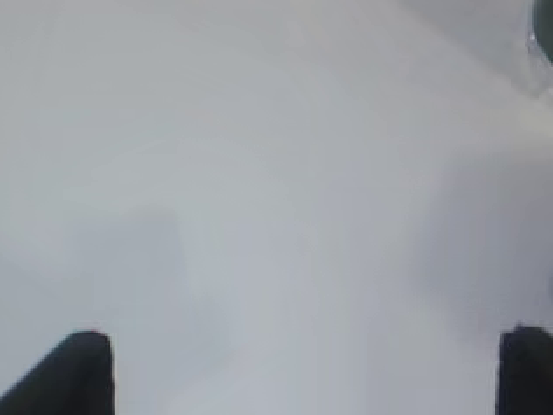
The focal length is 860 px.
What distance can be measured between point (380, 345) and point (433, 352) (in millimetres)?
17

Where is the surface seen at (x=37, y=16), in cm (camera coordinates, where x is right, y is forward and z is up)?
(-9.4, 33.8, 7.5)

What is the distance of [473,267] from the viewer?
0.293m

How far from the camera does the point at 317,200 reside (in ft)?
1.003

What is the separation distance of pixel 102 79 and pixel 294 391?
13.7cm

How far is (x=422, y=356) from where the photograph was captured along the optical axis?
0.944 ft

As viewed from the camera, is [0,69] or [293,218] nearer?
[293,218]

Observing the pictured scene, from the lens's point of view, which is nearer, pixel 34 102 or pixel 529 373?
pixel 529 373

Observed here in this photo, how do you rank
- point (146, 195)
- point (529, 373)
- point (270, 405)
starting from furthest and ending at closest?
point (146, 195), point (270, 405), point (529, 373)

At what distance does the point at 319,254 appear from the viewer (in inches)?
11.83

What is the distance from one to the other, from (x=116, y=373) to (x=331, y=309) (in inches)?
3.01

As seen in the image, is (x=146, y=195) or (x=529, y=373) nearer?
(x=529, y=373)

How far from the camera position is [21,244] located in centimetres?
31.4

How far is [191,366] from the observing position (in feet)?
0.969

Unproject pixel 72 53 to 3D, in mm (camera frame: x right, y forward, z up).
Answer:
(-79, 332, 60)

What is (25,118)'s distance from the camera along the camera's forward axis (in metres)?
0.327

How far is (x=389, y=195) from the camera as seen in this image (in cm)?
30.3

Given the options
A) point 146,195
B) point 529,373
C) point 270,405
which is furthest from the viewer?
point 146,195

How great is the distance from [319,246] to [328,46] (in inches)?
3.02

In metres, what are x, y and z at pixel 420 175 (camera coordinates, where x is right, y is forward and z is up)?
(0.051, 0.304, 0.011)

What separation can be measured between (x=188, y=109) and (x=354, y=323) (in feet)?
0.328

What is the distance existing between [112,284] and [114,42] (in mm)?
94

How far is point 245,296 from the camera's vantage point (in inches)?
11.79
